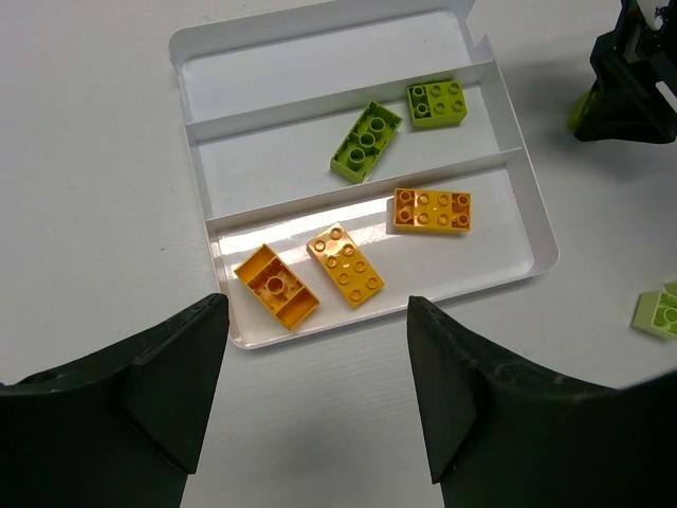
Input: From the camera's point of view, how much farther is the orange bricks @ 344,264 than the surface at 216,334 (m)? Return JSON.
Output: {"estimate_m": 0.192}
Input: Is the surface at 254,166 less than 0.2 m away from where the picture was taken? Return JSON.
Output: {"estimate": false}
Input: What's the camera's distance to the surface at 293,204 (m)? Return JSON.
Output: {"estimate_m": 0.339}
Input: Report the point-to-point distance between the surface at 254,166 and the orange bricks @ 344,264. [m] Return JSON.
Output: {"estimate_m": 0.116}
